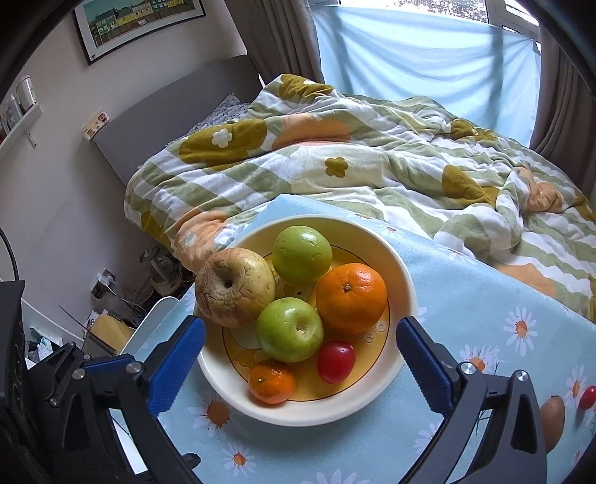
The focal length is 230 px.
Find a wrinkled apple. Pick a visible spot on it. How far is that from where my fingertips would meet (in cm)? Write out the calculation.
Where the fingertips would meet: pixel (300, 317), depth: about 12.9 cm
Wrinkled apple: pixel (234, 286), depth: about 17.6 cm
Forward = object depth - fingertip depth = 17.6 - 12.9 = 4.7 cm
Right of the fingertips: about -5.2 cm
Down from the fingertips: about -1.1 cm
Distance = sqrt(forward^2 + right^2 + down^2) = sqrt(4.7^2 + (-5.2)^2 + (-1.1)^2) = 7.1 cm
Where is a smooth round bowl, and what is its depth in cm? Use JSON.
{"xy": [404, 298], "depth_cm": 17.2}
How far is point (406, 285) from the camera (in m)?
0.173
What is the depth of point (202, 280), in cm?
17.9
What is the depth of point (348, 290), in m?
0.164
